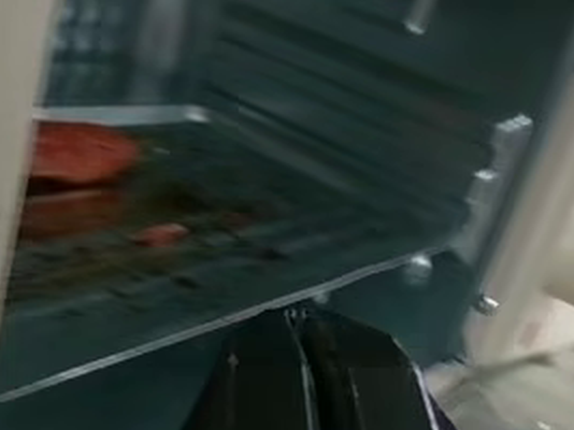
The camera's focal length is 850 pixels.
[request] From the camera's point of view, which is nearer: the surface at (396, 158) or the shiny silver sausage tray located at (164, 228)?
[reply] The shiny silver sausage tray located at (164, 228) is closest.
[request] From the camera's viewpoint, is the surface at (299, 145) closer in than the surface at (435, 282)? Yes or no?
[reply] No.
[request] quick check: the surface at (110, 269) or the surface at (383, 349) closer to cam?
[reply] The surface at (383, 349) is closer.
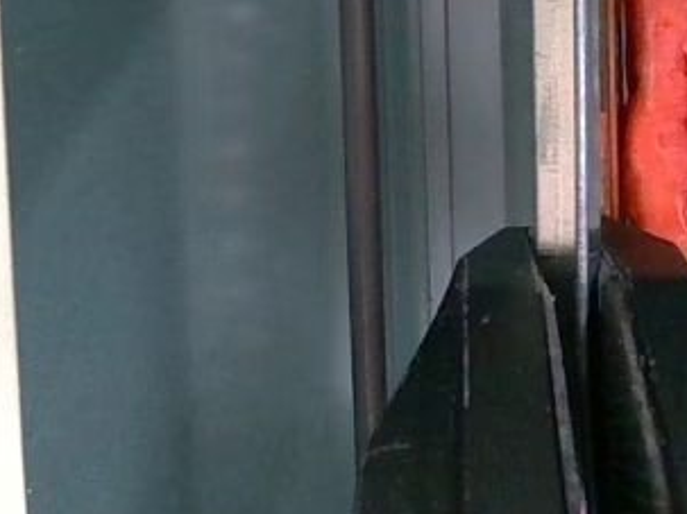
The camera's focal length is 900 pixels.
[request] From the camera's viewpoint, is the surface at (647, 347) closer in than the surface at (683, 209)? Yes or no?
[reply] Yes.
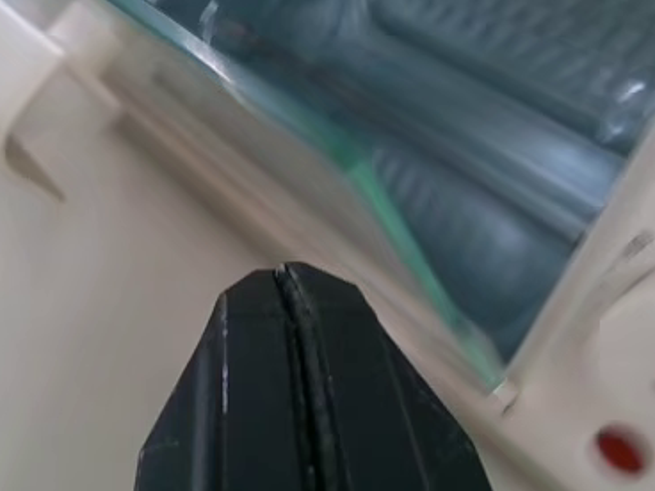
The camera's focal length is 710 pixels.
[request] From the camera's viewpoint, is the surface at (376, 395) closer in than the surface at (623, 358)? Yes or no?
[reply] Yes.
